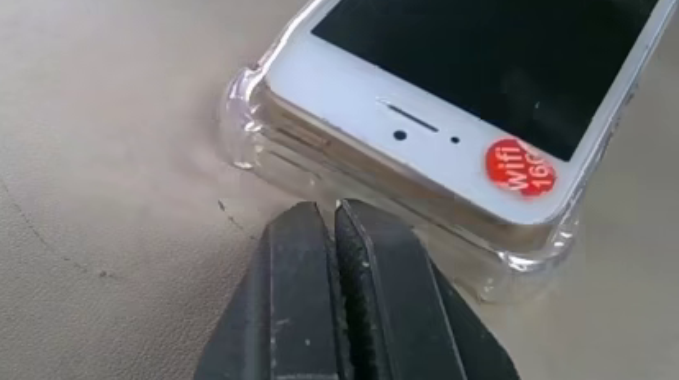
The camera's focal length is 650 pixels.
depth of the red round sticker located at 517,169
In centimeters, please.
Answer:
10.1 cm
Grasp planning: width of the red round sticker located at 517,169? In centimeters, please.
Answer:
1.1 cm
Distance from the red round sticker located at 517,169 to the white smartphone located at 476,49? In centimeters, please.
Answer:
2.7 cm
